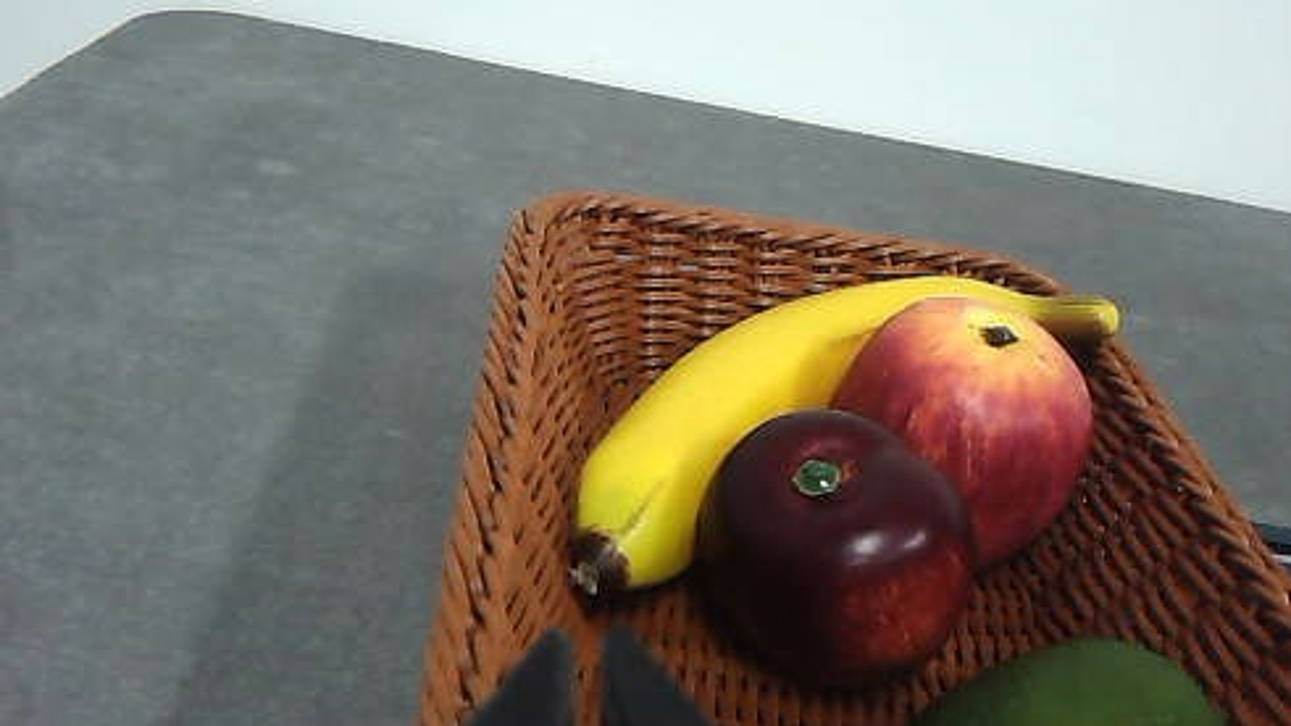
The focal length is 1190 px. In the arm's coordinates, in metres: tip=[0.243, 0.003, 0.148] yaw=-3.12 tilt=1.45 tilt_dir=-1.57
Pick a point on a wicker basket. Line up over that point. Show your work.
Wicker basket: pixel (516, 430)
Spot straight below the gripper: below the picture
Offset right in the picture ≈ -0.010 m
Offset up in the picture ≈ 0.147 m
Picture right, in the arm's axes = (cos(yaw), sin(yaw)) = (cos(-3.12), sin(-3.12)) = (-1.000, -0.022)
Picture up, in the arm's axes = (-sin(yaw), cos(yaw)) = (0.022, -1.000)
Move = offset right × picture right + offset up × picture up = -0.010 × (-1.000, -0.022) + 0.147 × (0.022, -1.000) = (0.013, -0.147) m
Target = tip + move = (0.243, 0.003) + (0.013, -0.147) = (0.256, -0.144) m
Distance to move = √(0.013² + (-0.147)²) = 0.148 m
Lined up already (within 0.02 m)? 0.148 ≥ 0.02, so no
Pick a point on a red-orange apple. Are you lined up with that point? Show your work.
Red-orange apple: pixel (974, 416)
Spot straight below the gripper: below the picture
Offset right in the picture ≈ 0.110 m
Offset up in the picture ≈ 0.180 m
Picture right, in the arm's axes = (cos(yaw), sin(yaw)) = (cos(-3.12), sin(-3.12)) = (-1.000, -0.022)
Picture up, in the arm's axes = (-sin(yaw), cos(yaw)) = (0.022, -1.000)
Move = offset right × picture right + offset up × picture up = 0.110 × (-1.000, -0.022) + 0.180 × (0.022, -1.000) = (-0.106, -0.182) m
Target = tip + move = (0.243, 0.003) + (-0.106, -0.182) = (0.137, -0.179) m
Distance to move = √((-0.106)² + (-0.182)²) = 0.211 m
Lined up (within 0.02 m)? 0.211 ≥ 0.02, so no
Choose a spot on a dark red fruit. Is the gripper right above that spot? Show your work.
Dark red fruit: pixel (837, 545)
Spot straight below the gripper: below the picture
Offset right in the picture ≈ 0.064 m
Offset up in the picture ≈ 0.121 m
Picture right, in the arm's axes = (cos(yaw), sin(yaw)) = (cos(-3.12), sin(-3.12)) = (-1.000, -0.022)
Picture up, in the arm's axes = (-sin(yaw), cos(yaw)) = (0.022, -1.000)
Move = offset right × picture right + offset up × picture up = 0.064 × (-1.000, -0.022) + 0.121 × (0.022, -1.000) = (-0.061, -0.122) m
Target = tip + move = (0.243, 0.003) + (-0.061, -0.122) = (0.182, -0.119) m
Distance to move = √((-0.061)² + (-0.122)²) = 0.136 m
Lined up (within 0.02 m)? 0.136 ≥ 0.02, so no
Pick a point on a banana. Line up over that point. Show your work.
Banana: pixel (742, 401)
Spot straight below the gripper: below the picture
Offset right in the picture ≈ 0.052 m
Offset up in the picture ≈ 0.194 m
Picture right, in the arm's axes = (cos(yaw), sin(yaw)) = (cos(-3.12), sin(-3.12)) = (-1.000, -0.022)
Picture up, in the arm's axes = (-sin(yaw), cos(yaw)) = (0.022, -1.000)
Move = offset right × picture right + offset up × picture up = 0.052 × (-1.000, -0.022) + 0.194 × (0.022, -1.000) = (-0.048, -0.195) m
Target = tip + move = (0.243, 0.003) + (-0.048, -0.195) = (0.195, -0.192) m
Distance to move = √((-0.048)² + (-0.195)²) = 0.201 m
Lined up already (within 0.02 m)? 0.201 ≥ 0.02, so no
